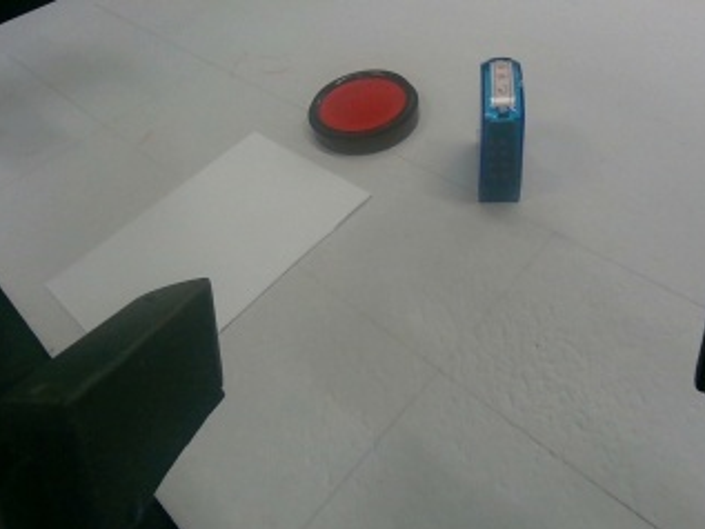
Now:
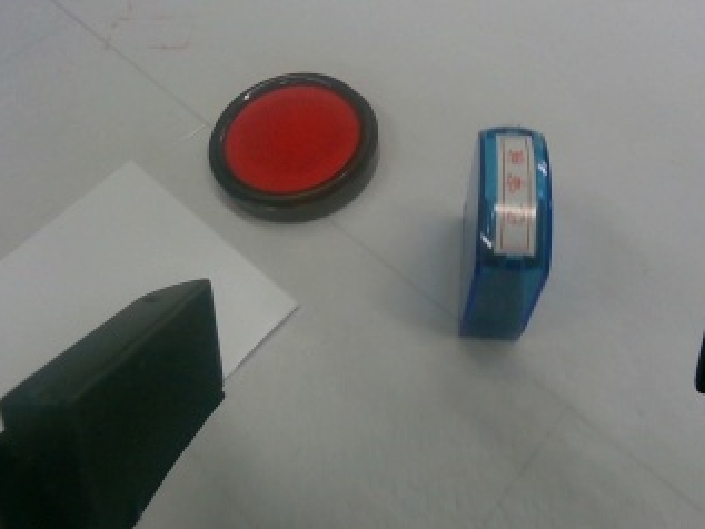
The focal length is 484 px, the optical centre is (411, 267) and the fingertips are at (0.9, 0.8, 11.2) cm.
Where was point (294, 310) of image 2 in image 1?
[369, 197]
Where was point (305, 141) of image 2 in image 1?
[371, 104]
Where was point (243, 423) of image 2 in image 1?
[339, 257]
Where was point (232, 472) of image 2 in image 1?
[334, 281]
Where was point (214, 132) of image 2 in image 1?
[312, 104]
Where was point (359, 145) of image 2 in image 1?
[406, 103]
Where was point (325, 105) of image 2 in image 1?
[383, 85]
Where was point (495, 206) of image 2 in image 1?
[491, 98]
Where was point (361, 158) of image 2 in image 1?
[408, 110]
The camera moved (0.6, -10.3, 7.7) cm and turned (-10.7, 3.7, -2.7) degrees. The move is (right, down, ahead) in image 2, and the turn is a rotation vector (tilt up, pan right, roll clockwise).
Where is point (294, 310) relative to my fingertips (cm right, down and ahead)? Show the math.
In image 1: (369, 197)
Lens distortion: small
Without the rotation = (369, 197) rotated by (10.7, -3.7, 2.7) degrees = (340, 97)
Parallax in y = 97 - 310 = -213 px
Pixels from centre = 97 - 267 = -170 px
Depth = (focal length * move down - pixels from centre * move ahead) / parallax = (484 * (-10.3) - (-170) * 7.7) / (-213) = (-4985.2 - (-1309)) / (-213) = -3676.2 / (-213) = 17.3 cm
Right of the camera = (x - centre x) * depth / focal length = (294 - 411) * 17.3 / 484 = -4.2 cm
Down from the camera = (y - centre y) * depth / focal length = (310 - 267) * 17.3 / 484 = 1.5 cm
From the fingertips = (right, down, depth) - fingertips = (-4.2, 1.5, 17.3) - (0.9, 0.8, 11.2) = (-5.1, 0.7, 6.1) cm
Between the fingers? no
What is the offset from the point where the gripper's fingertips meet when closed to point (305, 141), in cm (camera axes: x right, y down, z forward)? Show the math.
In image 1: (371, 104)
Lens distortion: small
Without the rotation = (371, 104) rotated by (10.7, -3.7, 2.7) degrees = (345, -9)
Parallax in y = -9 - 141 = -150 px
Pixels from centre = -9 - 267 = -276 px
Depth = (focal length * move down - pixels from centre * move ahead) / parallax = (484 * (-10.3) - (-276) * 7.7) / (-150) = (-4985.2 - (-2125.2)) / (-150) = -2860 / (-150) = 19.1 cm
Right of the camera = (x - centre x) * depth / focal length = (305 - 411) * 19.1 / 484 = -4.2 cm
Down from the camera = (y - centre y) * depth / focal length = (141 - 267) * 19.1 / 484 = -5.0 cm
From the fingertips = (right, down, depth) - fingertips = (-4.2, -5.0, 19.1) - (0.9, 0.8, 11.2) = (-5.1, -5.8, 7.9) cm
Between the fingers? no
